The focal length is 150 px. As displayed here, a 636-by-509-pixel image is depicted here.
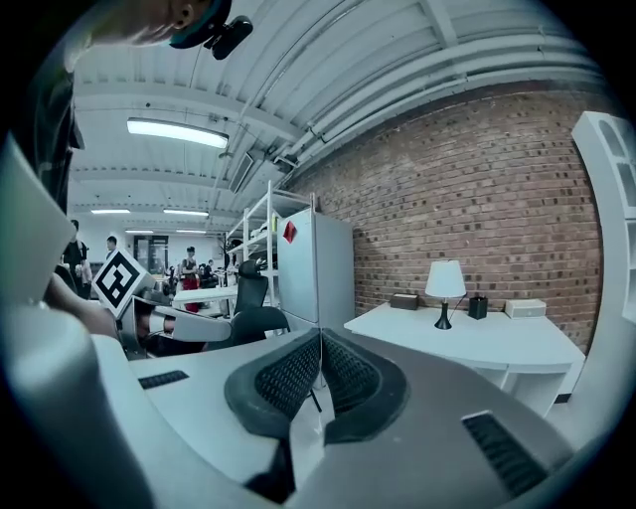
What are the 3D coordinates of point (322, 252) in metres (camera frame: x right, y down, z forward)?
(0.016, -0.028, 1.153)

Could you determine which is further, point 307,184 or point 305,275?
point 307,184

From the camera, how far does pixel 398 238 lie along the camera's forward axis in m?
1.195

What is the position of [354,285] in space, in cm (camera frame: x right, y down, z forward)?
(34.0, 30.3, 146.5)

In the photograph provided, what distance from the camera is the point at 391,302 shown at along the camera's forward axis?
1122 millimetres

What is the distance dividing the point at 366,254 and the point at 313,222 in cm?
64.8

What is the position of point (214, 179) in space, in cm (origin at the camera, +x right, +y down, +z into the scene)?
(-227.8, -163.7, 261.7)

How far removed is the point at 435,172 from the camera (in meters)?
0.931

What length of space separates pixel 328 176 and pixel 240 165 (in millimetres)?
1483

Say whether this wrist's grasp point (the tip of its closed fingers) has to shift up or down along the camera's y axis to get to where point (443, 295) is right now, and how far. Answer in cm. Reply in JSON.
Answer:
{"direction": "down", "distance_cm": 14.3}

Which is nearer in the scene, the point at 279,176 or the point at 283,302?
the point at 283,302

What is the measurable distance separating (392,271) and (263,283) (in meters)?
1.162

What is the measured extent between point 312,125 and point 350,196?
2.976ft

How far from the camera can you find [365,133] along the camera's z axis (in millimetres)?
1384

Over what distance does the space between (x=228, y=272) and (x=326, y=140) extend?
10.546 ft

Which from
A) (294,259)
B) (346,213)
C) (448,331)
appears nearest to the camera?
(448,331)

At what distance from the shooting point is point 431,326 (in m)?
0.695

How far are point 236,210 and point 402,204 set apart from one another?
4.994 meters

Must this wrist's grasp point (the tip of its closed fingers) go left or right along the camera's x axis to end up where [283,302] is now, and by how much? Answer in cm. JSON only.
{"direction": "left", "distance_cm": 33.6}

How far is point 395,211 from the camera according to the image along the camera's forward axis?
1.213 m

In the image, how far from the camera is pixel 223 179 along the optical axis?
2.727 m

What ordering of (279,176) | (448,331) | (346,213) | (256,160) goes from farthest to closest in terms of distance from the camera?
1. (279,176)
2. (256,160)
3. (346,213)
4. (448,331)

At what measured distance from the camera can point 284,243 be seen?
1.324 m

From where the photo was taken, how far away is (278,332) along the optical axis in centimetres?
144.6

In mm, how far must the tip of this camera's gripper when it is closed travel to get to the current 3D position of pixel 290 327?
1326

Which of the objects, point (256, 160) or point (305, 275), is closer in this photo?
point (305, 275)

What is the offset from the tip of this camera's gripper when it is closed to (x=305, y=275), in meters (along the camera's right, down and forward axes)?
(-0.105, 0.101, 1.017)
